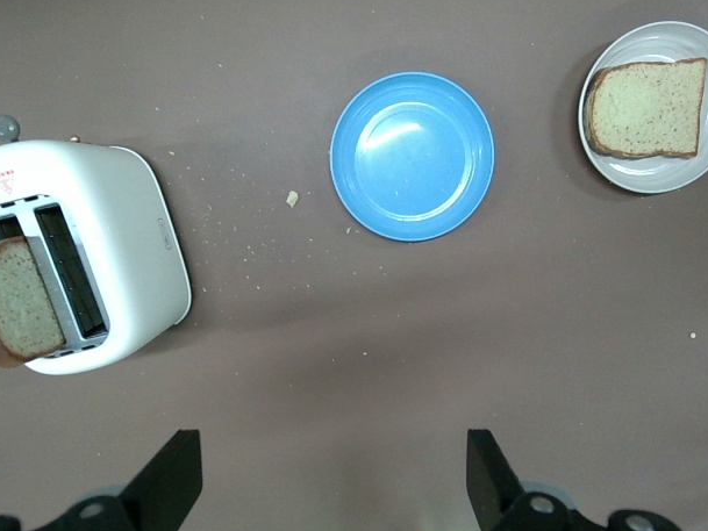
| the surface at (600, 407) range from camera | 623 mm |
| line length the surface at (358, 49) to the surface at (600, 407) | 580 mm |
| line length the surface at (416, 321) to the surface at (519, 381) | 169 mm |
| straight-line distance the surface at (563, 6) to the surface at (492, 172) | 212 mm |
